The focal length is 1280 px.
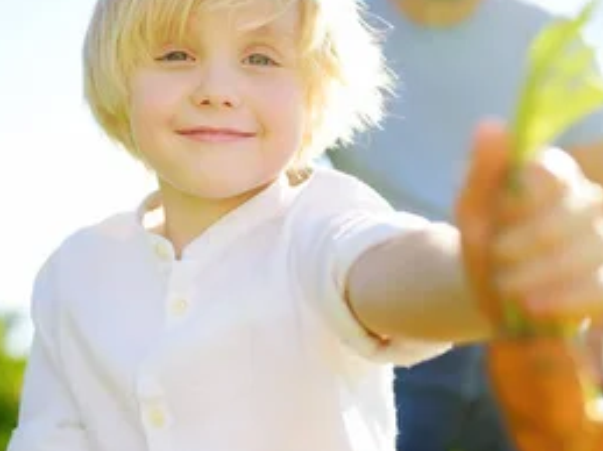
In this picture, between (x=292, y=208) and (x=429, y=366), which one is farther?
(x=429, y=366)

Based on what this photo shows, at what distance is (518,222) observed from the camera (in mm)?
730

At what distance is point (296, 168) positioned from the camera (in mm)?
1970

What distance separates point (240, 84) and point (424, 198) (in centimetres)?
177

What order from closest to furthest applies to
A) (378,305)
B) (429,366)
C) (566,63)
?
(566,63)
(378,305)
(429,366)

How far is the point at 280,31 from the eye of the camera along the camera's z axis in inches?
66.3

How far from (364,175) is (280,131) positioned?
1733 mm

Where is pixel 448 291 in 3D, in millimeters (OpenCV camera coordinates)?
(124, 56, 1092)

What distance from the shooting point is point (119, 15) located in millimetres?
1757

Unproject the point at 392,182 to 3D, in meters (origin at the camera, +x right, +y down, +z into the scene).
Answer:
(0.24, -0.11, 3.36)

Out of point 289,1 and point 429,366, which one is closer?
point 289,1

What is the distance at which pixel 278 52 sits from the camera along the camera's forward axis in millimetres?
1686

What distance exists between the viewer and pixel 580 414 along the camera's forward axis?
28.8 inches

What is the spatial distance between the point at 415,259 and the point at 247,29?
23.4 inches

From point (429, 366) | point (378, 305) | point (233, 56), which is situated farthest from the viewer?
point (429, 366)

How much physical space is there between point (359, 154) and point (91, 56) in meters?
1.55

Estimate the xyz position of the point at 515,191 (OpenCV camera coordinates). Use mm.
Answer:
(120, -19, 723)

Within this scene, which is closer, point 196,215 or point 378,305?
point 378,305

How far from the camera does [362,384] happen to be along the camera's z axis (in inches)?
69.1

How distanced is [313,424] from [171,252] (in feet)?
1.07

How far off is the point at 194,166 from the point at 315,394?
0.34 meters

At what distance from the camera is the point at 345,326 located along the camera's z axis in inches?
51.6

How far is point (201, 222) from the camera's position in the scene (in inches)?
72.1
